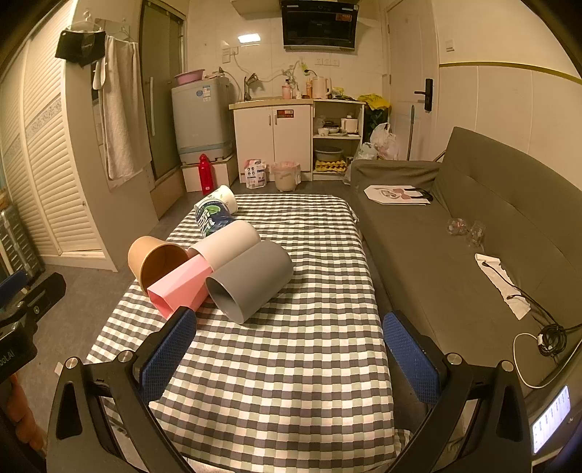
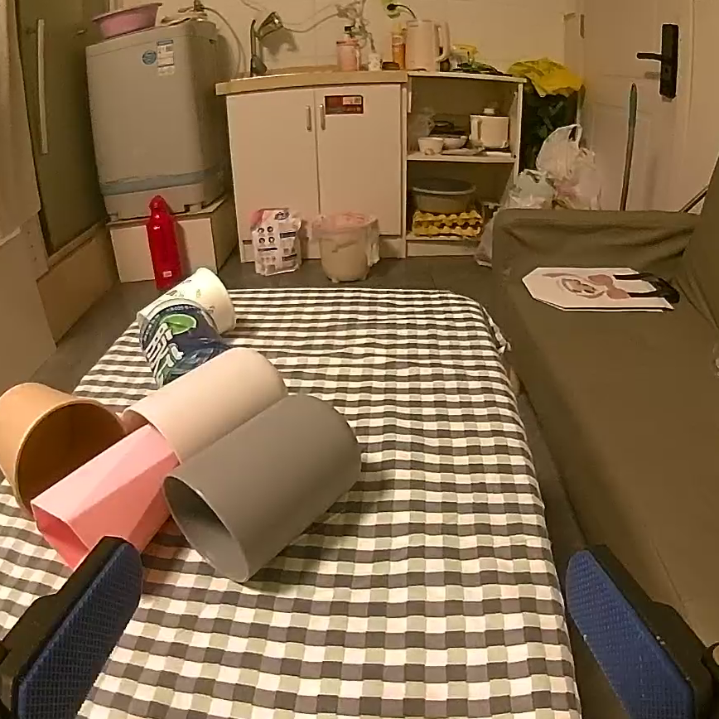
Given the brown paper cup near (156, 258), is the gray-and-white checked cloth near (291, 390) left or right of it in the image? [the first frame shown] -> right
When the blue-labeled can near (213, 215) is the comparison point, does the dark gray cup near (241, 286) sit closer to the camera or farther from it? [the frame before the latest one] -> closer
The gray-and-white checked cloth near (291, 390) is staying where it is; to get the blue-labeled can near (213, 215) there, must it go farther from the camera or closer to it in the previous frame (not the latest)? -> closer
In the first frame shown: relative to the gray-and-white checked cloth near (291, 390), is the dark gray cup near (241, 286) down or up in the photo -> up
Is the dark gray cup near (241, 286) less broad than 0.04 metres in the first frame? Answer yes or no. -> no
